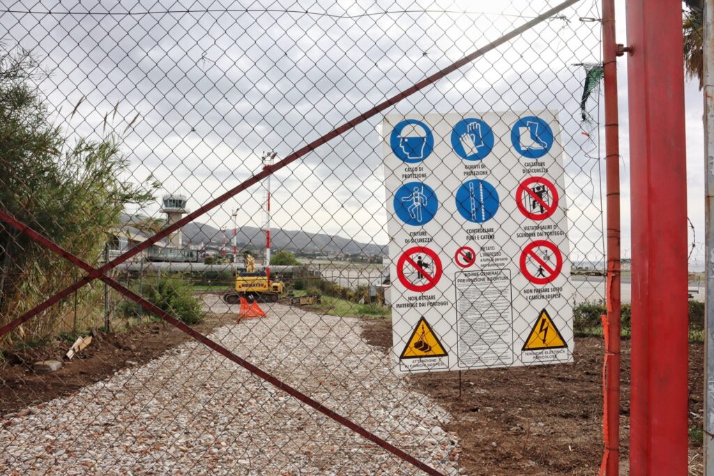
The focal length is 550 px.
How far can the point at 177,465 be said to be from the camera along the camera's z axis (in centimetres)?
392

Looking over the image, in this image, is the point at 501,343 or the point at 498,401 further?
the point at 498,401

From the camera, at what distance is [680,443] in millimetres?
2150

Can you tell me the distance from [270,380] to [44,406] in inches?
166

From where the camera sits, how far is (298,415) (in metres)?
5.25

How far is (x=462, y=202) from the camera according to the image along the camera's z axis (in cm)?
263

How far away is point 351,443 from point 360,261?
1982 millimetres

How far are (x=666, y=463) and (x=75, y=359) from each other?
7.59m

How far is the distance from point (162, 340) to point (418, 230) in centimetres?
859

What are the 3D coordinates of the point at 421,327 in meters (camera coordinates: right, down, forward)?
(0.31, 0.43, 2.63)

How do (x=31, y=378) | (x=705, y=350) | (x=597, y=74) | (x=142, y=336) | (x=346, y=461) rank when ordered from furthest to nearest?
1. (x=142, y=336)
2. (x=31, y=378)
3. (x=346, y=461)
4. (x=597, y=74)
5. (x=705, y=350)

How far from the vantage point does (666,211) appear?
2154mm

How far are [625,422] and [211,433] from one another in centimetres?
367

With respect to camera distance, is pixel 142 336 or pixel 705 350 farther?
pixel 142 336

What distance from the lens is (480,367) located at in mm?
2695

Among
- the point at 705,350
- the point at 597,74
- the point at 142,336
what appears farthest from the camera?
the point at 142,336

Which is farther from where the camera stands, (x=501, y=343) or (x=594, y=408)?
(x=594, y=408)

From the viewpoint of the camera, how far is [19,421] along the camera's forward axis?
5105mm

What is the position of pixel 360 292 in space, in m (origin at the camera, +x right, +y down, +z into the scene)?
(0.04, 0.61, 6.21)

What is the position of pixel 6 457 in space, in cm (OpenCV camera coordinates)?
(-263, 165, 412)

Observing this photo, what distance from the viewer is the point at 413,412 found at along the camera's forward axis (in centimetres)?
538

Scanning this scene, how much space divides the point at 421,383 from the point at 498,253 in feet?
14.4

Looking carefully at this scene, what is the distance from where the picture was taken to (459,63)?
2.54m
